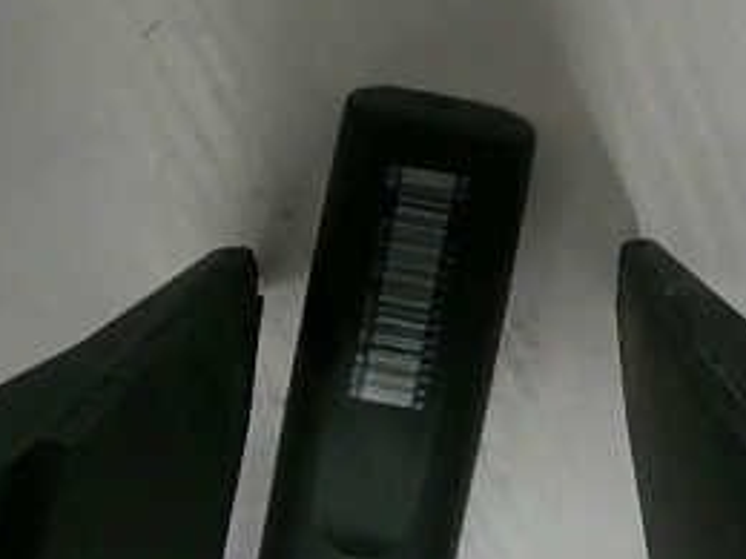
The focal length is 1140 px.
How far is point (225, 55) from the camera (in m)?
0.14
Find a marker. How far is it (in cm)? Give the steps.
Location: (428, 170)
Opposite edges: (284, 423), (473, 460)
Span in the image = √((473 - 284)² + (460 - 423)²) = 193 px
Actual span ≈ 2.5 cm
Depth = focal length × actual span / span in the image = 1140 × 2.5 / 193 = 14.8 cm
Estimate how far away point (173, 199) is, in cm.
15.1
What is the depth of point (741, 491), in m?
0.08
